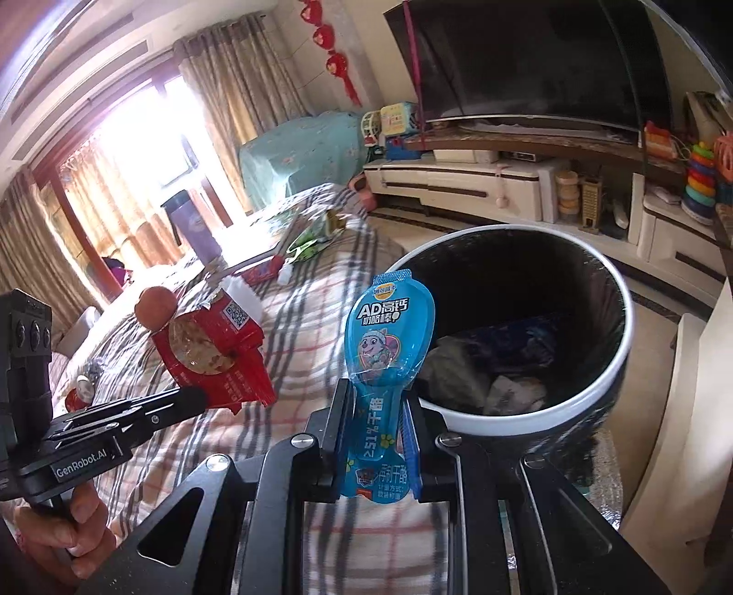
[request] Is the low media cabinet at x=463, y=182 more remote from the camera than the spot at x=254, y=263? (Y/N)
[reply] Y
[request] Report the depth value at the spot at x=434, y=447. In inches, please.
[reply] roughly 3.0 inches
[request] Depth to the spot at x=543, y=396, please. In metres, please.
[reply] roughly 0.213 metres
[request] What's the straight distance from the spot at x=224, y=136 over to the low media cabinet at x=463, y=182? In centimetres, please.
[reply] roughly 205.7 centimetres
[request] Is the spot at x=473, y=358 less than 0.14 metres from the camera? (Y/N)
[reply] N
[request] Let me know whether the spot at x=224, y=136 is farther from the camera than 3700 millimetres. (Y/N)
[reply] N
